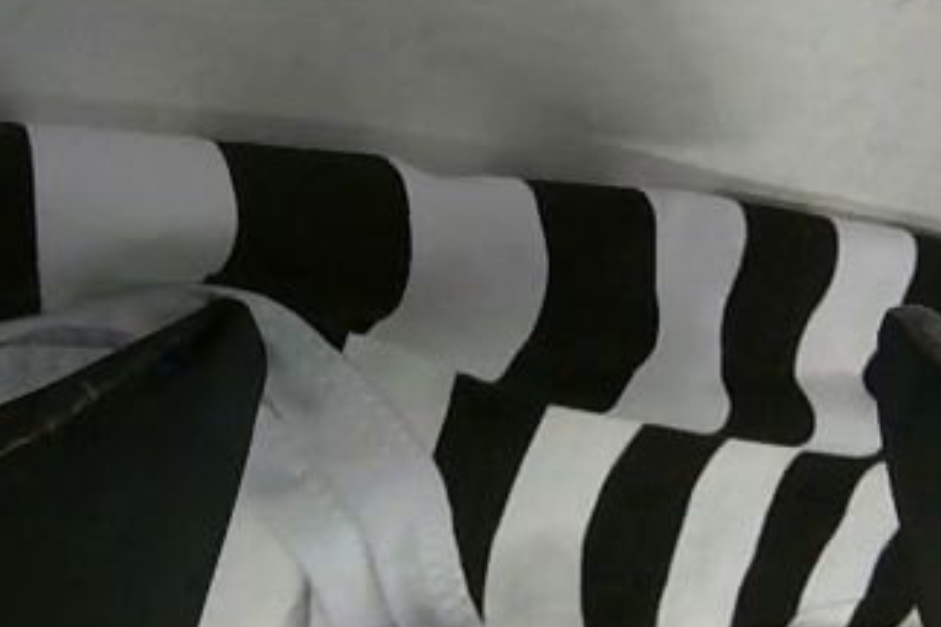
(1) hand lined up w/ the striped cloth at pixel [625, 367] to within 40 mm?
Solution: yes
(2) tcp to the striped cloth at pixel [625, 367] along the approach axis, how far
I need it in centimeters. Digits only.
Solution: 1.0
